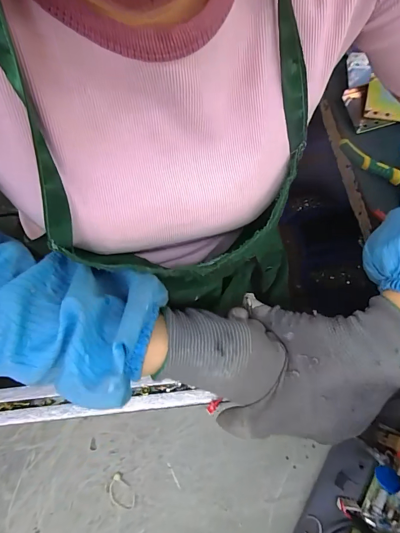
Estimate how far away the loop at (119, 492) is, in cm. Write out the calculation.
Edge pixels: (112, 476), (133, 507)
Actual size ~ 3.9 cm
Size in pixels = sqrt((133 - 112)**2 + (507 - 476)**2) = 37 px
Focal length ~ 330 px
Distance = focal length * actual size / size in pixels = 330 * 3.9 / 37 = 34.8 cm
